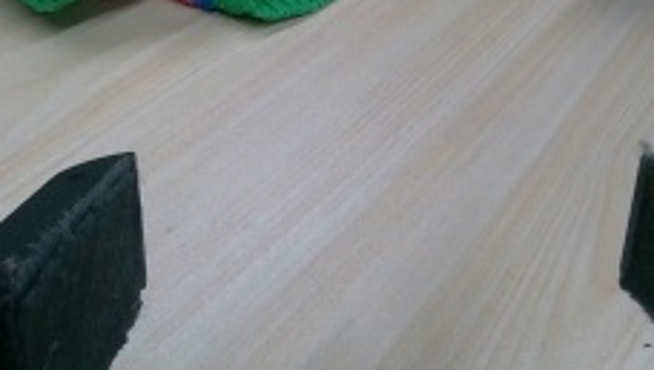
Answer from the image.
Prompt: What's the distance from my viewpoint to the spot at pixel (x=411, y=167)? (Unit: cm)
Response: 20 cm

Prompt: Which is nearer to the camera, would you say: the spot at pixel (x=563, y=362) or the spot at pixel (x=170, y=24)?
Response: the spot at pixel (x=563, y=362)

Prompt: Estimate depth: the spot at pixel (x=385, y=21). (Unit: cm)
Response: 24 cm

Prompt: What's the depth to the spot at pixel (x=276, y=78)? (Unit: cm)
Response: 21 cm

Prompt: Which object has the greater depth, the spot at pixel (x=443, y=67) or the spot at pixel (x=523, y=202)?
Response: the spot at pixel (x=443, y=67)

